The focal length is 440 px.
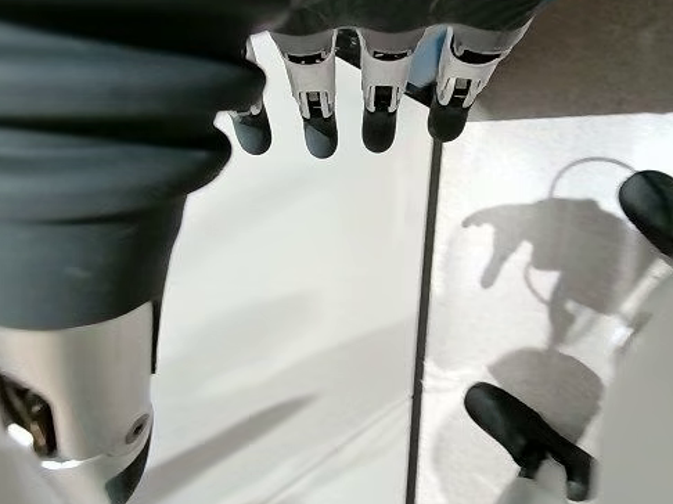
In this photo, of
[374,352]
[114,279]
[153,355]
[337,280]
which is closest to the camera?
[114,279]

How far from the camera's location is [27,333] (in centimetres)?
5.9

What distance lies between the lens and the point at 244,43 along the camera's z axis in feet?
0.192

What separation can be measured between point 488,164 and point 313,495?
52.5cm

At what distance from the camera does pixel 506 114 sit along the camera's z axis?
2.190 ft

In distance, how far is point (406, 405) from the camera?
67.5cm

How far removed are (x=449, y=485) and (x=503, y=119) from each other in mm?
592

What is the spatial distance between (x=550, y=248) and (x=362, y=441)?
37.5 centimetres

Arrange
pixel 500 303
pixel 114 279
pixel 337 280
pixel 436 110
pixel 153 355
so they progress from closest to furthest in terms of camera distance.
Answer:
pixel 114 279
pixel 153 355
pixel 436 110
pixel 337 280
pixel 500 303

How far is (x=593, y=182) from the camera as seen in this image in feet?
1.979

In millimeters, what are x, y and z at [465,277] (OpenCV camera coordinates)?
(206, 41, 707)

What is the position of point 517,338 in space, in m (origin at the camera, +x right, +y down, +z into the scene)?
(0.268, 0.129, 0.659)

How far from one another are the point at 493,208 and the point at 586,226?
0.410ft

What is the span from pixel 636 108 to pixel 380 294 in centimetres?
39.7

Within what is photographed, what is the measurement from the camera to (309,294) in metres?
0.478

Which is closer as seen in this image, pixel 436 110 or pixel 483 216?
pixel 436 110

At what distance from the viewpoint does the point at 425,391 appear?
754 mm

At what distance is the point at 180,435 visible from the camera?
14.36 inches

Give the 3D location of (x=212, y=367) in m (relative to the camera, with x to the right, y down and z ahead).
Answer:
(-0.112, 0.104, 0.386)

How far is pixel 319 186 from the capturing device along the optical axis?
1.562ft

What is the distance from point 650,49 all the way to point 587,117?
0.319 ft

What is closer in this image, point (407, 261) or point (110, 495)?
point (110, 495)

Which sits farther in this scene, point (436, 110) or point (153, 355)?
point (436, 110)
